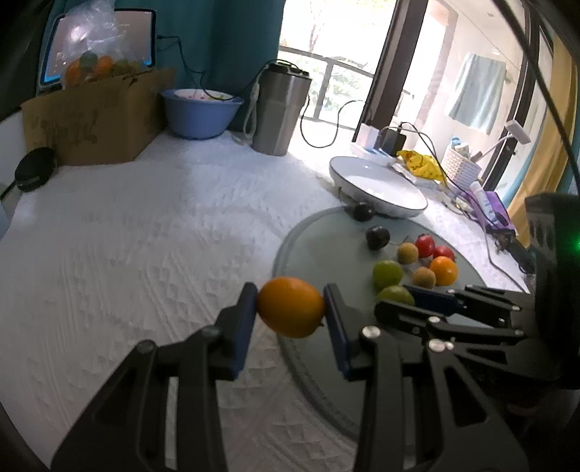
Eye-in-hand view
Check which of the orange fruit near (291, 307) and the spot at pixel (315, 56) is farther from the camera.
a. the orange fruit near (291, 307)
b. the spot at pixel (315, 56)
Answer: b
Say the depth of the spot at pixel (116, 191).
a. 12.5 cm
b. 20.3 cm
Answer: b
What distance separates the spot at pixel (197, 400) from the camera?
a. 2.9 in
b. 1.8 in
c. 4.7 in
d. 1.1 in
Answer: b
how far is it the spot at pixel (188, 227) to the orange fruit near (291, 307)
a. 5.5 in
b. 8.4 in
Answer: a
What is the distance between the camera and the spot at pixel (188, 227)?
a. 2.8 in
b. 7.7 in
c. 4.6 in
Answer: b
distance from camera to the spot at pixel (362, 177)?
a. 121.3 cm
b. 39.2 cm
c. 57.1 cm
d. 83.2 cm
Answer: b
